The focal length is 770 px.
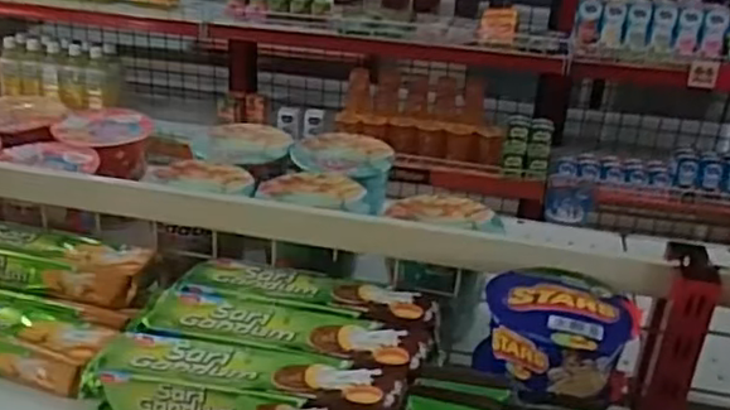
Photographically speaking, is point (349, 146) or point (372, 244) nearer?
point (372, 244)

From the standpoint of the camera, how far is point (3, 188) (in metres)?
0.723

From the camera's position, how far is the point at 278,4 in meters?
1.881

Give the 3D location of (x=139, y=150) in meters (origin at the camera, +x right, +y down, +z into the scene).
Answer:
(-0.249, -0.060, 0.850)

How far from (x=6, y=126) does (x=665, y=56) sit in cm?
137.3

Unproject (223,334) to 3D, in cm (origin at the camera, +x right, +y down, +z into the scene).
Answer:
(-10.6, 9.8, 57.5)

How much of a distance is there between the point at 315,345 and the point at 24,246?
0.289 m

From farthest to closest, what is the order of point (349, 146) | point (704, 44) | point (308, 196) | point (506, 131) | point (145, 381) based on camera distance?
1. point (506, 131)
2. point (704, 44)
3. point (349, 146)
4. point (308, 196)
5. point (145, 381)

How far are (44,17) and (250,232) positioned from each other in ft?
5.663

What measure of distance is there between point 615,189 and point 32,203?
136.1cm

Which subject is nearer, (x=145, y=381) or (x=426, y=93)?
(x=145, y=381)

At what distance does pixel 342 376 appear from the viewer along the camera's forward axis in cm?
52.9

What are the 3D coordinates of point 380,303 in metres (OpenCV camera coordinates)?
(0.012, 0.080, 0.621)

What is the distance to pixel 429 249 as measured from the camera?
2.106 feet

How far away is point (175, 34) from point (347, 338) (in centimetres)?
183.2

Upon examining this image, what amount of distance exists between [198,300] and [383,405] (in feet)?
0.636

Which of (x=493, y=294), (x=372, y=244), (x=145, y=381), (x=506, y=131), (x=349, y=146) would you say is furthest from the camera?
(x=506, y=131)

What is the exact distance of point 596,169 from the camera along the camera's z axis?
1.764 metres

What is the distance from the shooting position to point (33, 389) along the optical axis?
0.607 metres

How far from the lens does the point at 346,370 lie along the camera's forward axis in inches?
21.02

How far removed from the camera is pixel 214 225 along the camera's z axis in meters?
0.674

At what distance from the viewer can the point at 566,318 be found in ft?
1.778

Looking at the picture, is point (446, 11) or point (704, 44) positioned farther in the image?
point (446, 11)
